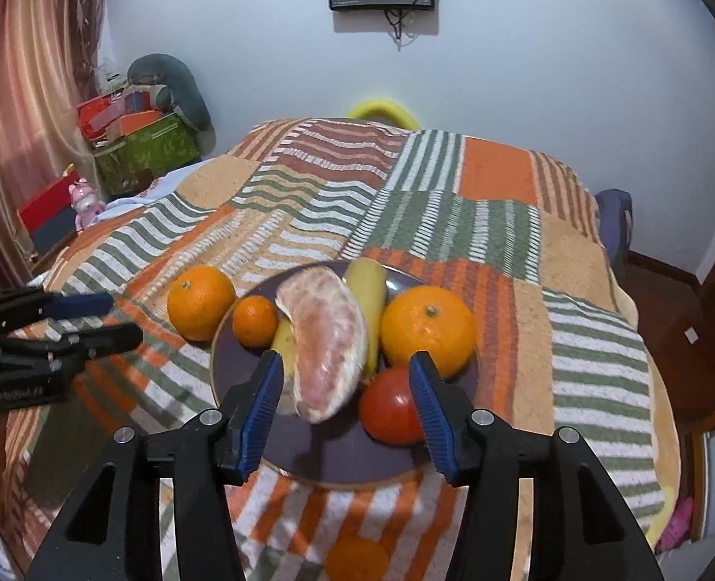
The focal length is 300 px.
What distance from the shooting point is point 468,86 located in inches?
36.21

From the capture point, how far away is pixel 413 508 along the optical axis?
5.46 inches

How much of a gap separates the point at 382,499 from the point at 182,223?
0.381 meters

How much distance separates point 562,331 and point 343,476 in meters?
0.215

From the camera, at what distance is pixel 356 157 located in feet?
1.453

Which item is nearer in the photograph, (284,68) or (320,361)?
(320,361)

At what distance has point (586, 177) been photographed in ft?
3.235

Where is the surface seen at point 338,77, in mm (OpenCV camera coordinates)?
(-67, -870, 1026)

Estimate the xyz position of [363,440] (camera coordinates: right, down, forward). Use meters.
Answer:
(0.004, 0.093, 0.174)

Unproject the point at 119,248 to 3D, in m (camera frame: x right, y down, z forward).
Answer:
(-0.284, -0.049, 0.281)

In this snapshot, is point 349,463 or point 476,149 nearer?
point 349,463

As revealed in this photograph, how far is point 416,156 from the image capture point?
45.2 cm

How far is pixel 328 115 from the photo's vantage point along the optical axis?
115.8cm

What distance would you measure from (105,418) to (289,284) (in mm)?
193

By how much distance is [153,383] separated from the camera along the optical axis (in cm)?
19.4

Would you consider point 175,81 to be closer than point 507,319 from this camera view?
No

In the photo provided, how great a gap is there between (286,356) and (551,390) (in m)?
0.195

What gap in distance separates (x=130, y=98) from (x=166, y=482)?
1.598 meters

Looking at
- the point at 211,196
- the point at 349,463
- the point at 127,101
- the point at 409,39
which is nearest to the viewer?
the point at 349,463

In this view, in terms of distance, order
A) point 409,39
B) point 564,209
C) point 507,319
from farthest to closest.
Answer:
1. point 409,39
2. point 564,209
3. point 507,319

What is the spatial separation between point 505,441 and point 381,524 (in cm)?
11.8

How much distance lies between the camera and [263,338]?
0.655 feet

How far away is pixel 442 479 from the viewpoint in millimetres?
154
